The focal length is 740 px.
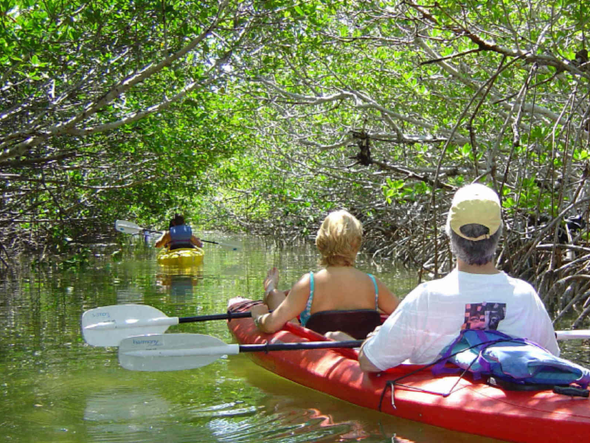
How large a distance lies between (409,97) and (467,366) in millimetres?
6786

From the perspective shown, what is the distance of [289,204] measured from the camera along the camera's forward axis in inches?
654

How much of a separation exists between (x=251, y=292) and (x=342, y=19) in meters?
4.13

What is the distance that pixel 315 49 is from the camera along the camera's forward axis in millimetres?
8896

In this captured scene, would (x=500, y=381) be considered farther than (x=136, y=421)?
No

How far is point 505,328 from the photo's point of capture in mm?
2955

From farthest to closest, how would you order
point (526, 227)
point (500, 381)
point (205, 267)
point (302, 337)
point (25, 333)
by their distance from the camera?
1. point (205, 267)
2. point (526, 227)
3. point (25, 333)
4. point (302, 337)
5. point (500, 381)

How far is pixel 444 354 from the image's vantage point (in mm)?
3075

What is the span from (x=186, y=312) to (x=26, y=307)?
160 cm

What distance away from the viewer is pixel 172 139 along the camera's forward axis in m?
10.4

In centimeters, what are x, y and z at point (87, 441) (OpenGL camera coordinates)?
(-89, -94, -318)

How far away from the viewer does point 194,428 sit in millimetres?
3388

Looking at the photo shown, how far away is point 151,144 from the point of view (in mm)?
9752

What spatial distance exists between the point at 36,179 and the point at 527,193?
4988 millimetres

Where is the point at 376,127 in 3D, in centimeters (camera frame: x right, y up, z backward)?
(122, 141, -1112)

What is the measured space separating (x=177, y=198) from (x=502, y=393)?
14.2 metres

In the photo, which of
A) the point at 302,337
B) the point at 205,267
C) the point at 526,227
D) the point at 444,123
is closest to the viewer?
the point at 302,337

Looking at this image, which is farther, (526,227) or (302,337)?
(526,227)

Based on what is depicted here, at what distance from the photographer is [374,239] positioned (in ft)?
50.9

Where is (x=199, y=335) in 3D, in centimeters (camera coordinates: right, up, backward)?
(-52, -62, -403)

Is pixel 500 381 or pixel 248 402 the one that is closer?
pixel 500 381

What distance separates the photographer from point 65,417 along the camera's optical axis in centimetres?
355

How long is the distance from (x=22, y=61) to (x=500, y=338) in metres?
4.99
